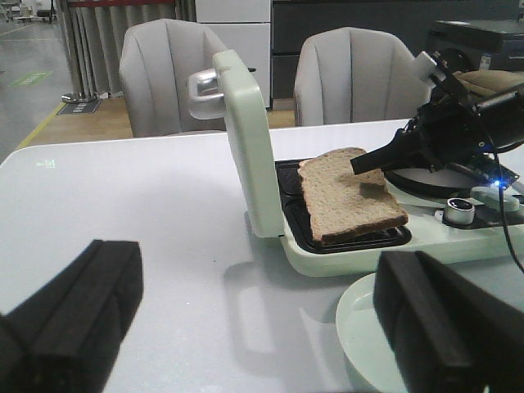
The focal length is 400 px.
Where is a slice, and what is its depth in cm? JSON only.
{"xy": [350, 205], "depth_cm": 48.7}
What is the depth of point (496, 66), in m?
1.929
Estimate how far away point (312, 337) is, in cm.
41.0
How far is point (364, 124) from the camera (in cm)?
99.3
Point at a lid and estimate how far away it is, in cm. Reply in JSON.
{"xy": [246, 118], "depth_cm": 35.3}
